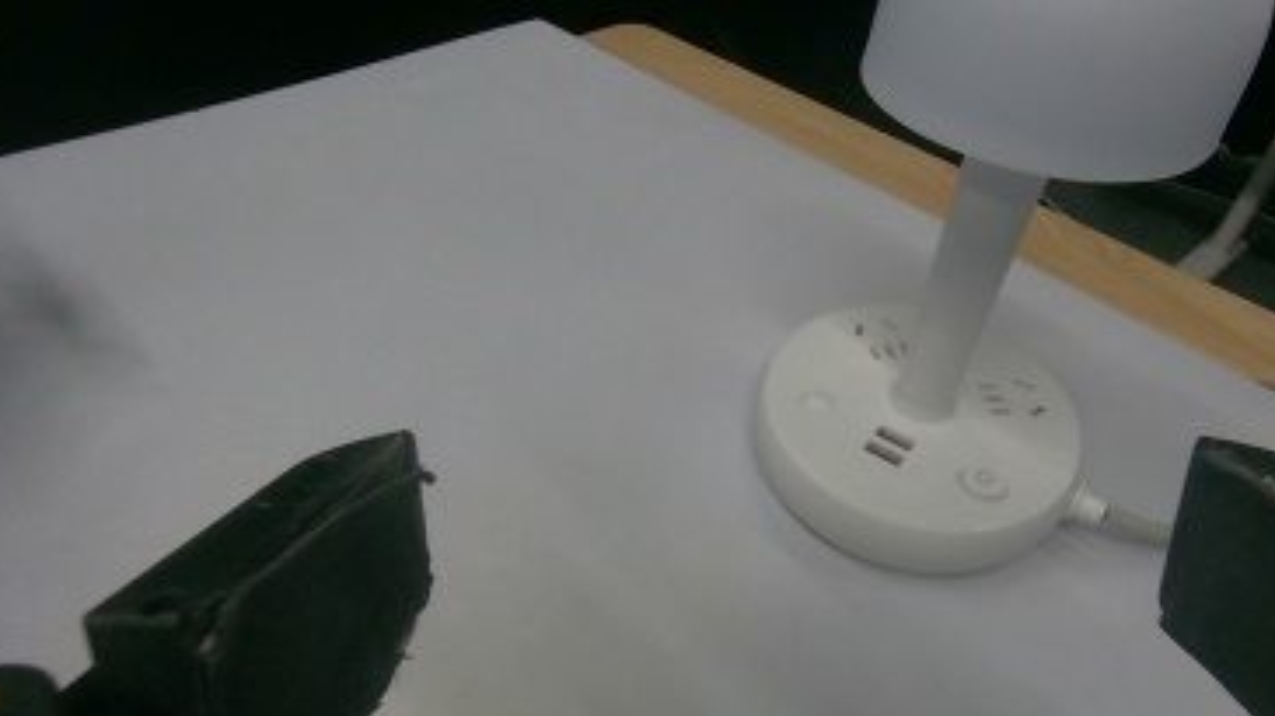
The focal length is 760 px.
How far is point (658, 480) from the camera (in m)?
0.28
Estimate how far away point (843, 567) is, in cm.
26.0
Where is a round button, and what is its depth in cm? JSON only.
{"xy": [979, 480], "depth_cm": 25.0}
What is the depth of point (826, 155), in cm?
48.5
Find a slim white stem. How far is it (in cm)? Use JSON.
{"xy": [997, 197], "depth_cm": 20.7}
